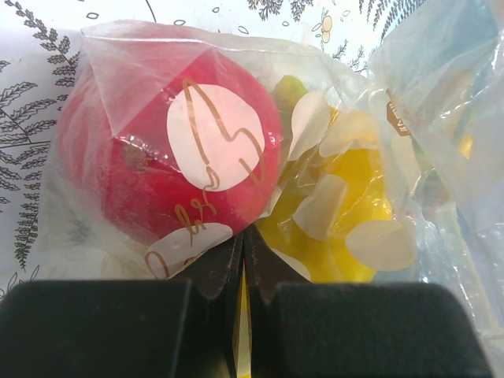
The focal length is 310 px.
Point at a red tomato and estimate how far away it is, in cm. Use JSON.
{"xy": [121, 161], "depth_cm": 7.9}
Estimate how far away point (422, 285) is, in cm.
3.4
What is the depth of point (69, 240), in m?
0.139
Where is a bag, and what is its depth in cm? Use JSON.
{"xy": [184, 122], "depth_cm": 8.1}
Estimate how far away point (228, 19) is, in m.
0.154
